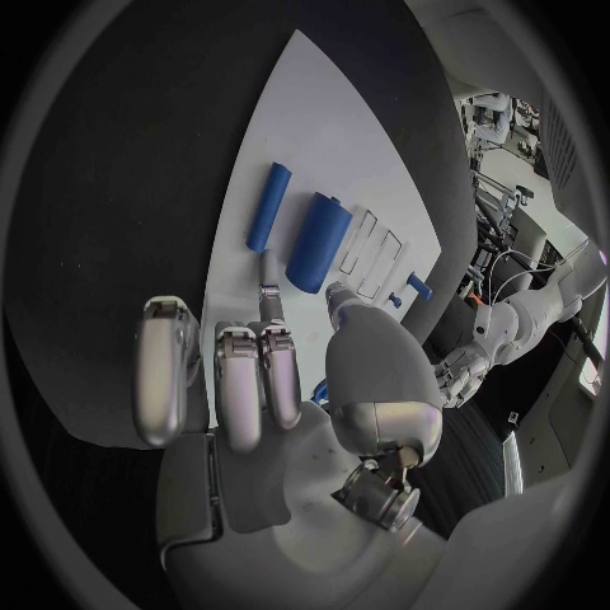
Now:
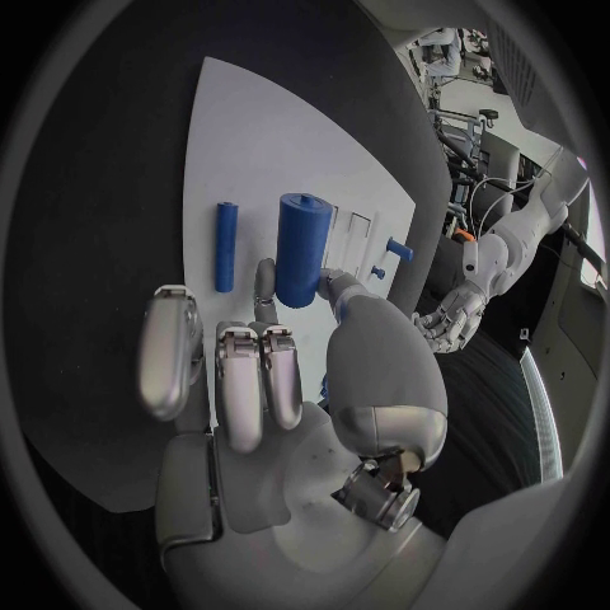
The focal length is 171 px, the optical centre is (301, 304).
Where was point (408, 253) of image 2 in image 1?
[427, 292]
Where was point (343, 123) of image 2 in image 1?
[397, 145]
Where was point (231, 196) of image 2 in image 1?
[287, 163]
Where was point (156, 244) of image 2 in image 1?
[201, 175]
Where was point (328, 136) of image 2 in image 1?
[382, 151]
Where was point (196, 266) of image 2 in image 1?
[233, 214]
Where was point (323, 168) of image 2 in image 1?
[372, 177]
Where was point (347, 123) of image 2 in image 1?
[401, 147]
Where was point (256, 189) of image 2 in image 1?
[309, 168]
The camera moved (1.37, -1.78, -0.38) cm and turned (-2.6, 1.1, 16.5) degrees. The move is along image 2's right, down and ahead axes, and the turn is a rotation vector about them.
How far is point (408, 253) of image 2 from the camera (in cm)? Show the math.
Same point in image 1: (427, 292)
Lens distortion: too large to triangulate
Estimated depth ≈ 23.0 cm
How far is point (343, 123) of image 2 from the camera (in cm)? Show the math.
Same point in image 1: (397, 145)
Lens distortion: too large to triangulate
Estimated depth ≈ 13.4 cm
